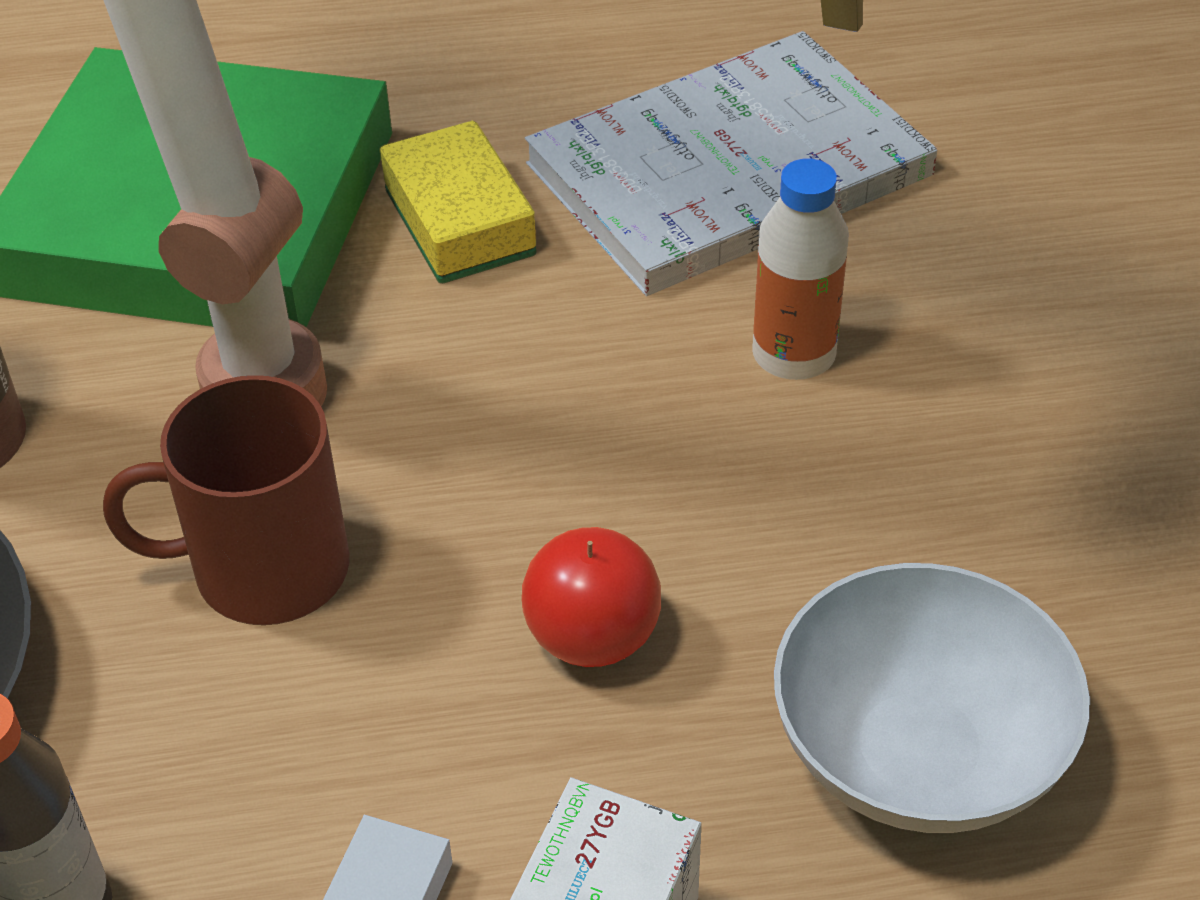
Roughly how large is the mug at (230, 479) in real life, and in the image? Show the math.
Real span ≈ 12.2 cm
Endpoints: (162, 431), (348, 562)
Span in the image = √((348 - 162)² + (562 - 431)²) = 228 px
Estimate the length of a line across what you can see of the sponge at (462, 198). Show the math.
Real span ≈ 7.2 cm
Endpoints: (408, 230), (508, 172)
Span in the image = √((508 - 408)² + (230 - 172)²) = 116 px
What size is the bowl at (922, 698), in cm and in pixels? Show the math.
Real span ≈ 14.7 cm
Endpoints: (776, 698), (1088, 698)
Span in the image = 1088 - 776 = 312 px
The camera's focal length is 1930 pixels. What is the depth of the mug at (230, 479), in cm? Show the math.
Depth = focal length · real span / span in the image = 1930 · 12.2 / 228 = 103.3 cm
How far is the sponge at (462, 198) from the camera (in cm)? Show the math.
Depth = focal length · real span / span in the image = 1930 · 7.2 / 116 = 119.8 cm
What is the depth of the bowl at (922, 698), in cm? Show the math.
Depth = focal length · real span / span in the image = 1930 · 14.7 / 312 = 90.9 cm
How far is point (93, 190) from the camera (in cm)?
118.2
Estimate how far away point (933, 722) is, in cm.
95.8
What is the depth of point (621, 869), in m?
0.83
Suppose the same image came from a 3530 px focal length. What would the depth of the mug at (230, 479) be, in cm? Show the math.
Depth = focal length · real span / span in the image = 3530 · 12.2 / 228 = 188.9 cm
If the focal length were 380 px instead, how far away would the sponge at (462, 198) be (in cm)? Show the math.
Depth = focal length · real span / span in the image = 380 · 7.2 / 116 = 23.6 cm
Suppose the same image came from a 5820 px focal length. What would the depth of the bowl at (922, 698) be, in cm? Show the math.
Depth = focal length · real span / span in the image = 5820 · 14.7 / 312 = 274.2 cm
